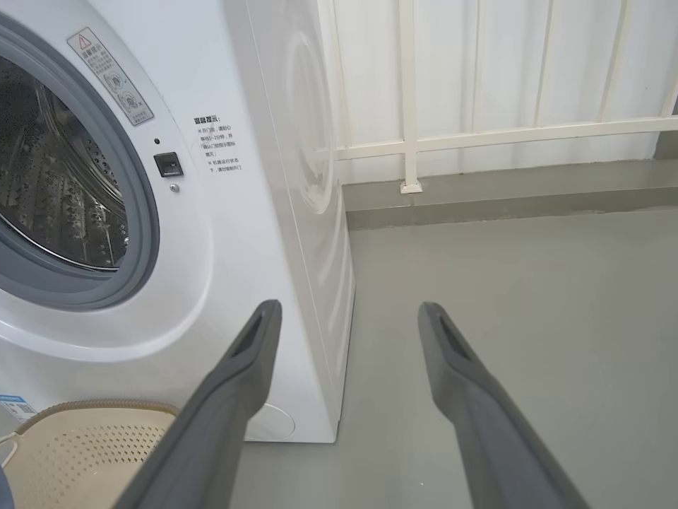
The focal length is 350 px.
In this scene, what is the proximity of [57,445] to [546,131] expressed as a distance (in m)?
1.247

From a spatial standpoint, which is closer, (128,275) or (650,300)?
(128,275)

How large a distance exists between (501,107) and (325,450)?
94.4cm

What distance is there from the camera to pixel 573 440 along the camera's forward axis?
1.528ft

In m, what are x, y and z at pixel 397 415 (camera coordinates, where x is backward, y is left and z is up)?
(-0.544, -0.093, -0.253)

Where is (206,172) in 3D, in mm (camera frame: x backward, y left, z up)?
(-294, 112, 69)

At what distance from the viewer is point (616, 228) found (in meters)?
0.848

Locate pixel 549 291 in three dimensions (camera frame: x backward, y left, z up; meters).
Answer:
(-0.706, -0.433, -0.076)

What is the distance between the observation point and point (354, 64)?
908 millimetres

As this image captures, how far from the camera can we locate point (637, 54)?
0.843m

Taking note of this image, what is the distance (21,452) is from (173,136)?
1.693 feet

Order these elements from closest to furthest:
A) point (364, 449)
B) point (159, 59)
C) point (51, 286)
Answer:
1. point (159, 59)
2. point (51, 286)
3. point (364, 449)

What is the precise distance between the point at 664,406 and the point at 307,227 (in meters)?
0.569

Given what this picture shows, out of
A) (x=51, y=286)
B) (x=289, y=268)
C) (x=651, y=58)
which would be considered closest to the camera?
(x=289, y=268)

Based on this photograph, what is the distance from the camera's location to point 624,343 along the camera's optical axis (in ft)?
1.882

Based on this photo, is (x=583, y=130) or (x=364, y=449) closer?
(x=364, y=449)

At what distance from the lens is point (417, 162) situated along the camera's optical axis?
1.100 meters

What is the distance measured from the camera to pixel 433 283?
0.791 meters

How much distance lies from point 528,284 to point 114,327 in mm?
753

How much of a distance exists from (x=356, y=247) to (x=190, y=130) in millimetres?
723

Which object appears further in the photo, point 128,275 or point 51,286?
point 51,286

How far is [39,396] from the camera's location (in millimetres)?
517

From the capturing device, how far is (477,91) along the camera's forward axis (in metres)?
0.917
